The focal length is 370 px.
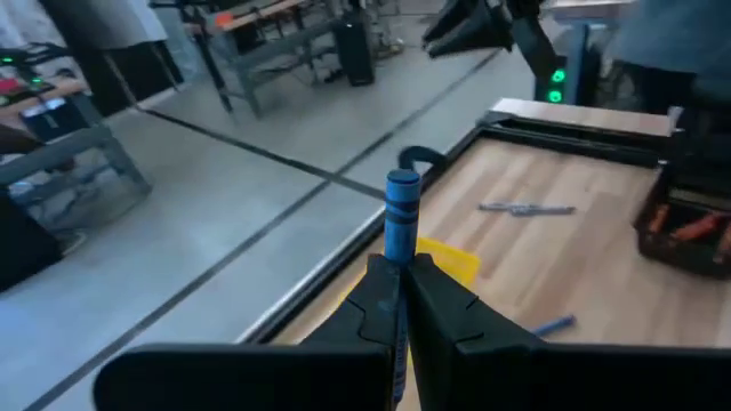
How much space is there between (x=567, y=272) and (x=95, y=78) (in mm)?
5462

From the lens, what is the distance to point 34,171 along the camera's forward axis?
7.794 feet

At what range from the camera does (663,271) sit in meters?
0.444

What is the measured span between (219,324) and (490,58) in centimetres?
329.8

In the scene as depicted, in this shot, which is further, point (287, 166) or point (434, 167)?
point (287, 166)

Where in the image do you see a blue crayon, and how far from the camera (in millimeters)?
(400,217), 94 millimeters

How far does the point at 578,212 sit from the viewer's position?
0.547 metres

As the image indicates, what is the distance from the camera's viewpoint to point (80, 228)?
263.5 cm

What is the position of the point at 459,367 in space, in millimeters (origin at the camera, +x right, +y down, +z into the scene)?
(14, 25, 58)

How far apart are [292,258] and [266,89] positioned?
2.843m

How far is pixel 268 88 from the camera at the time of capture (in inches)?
164.22

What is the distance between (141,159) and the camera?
3.409 metres

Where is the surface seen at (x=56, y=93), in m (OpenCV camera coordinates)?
(-1.933, -0.717, 2.270)

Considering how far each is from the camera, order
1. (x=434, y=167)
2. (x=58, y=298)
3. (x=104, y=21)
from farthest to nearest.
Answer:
1. (x=104, y=21)
2. (x=58, y=298)
3. (x=434, y=167)

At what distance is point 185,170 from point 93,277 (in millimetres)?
1130

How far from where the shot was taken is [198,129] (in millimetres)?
3699

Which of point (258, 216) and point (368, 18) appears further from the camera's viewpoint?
point (368, 18)

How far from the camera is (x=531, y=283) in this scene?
470 millimetres
